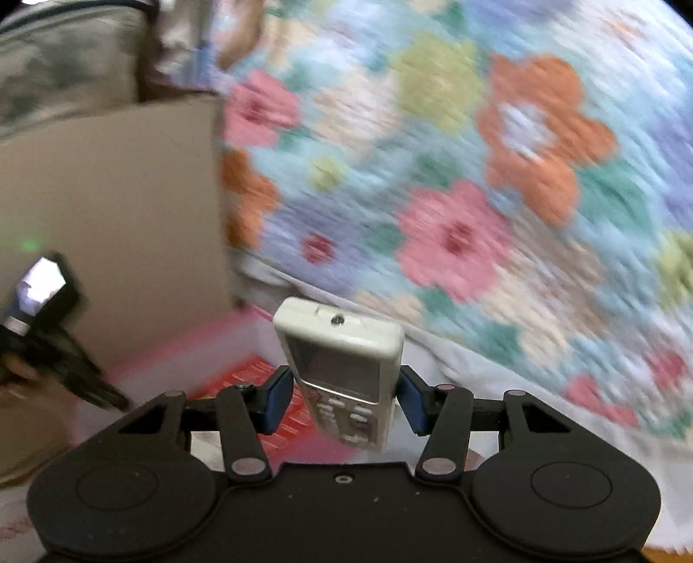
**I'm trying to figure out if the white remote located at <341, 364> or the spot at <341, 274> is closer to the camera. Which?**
white remote located at <341, 364>

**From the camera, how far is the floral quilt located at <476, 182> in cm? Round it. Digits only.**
35

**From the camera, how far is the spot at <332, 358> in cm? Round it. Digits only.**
11

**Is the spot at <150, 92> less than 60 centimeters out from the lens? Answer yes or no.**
yes

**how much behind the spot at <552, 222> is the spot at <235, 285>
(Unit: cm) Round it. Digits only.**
28

